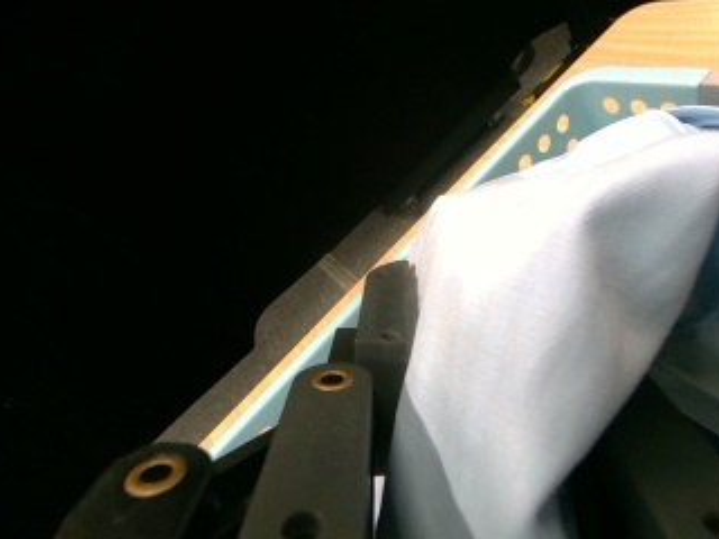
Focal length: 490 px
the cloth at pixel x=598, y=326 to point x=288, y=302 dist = 137.0 centimeters
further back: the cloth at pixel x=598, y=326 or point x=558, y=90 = point x=558, y=90
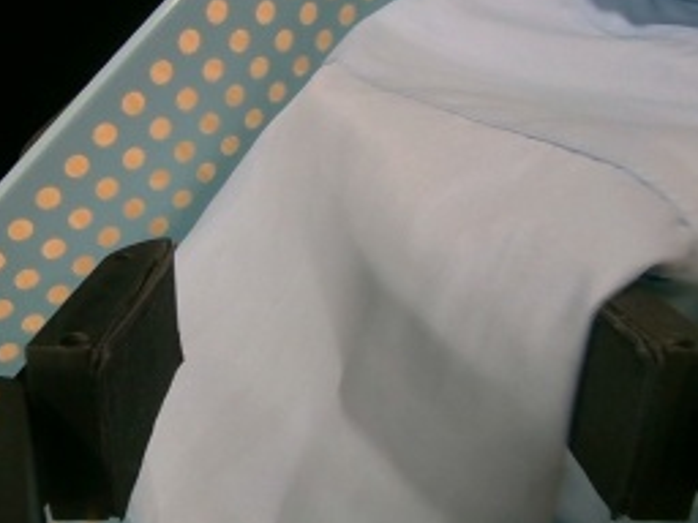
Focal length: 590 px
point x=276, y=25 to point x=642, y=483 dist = 20.2 centimeters
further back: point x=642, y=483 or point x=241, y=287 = point x=241, y=287
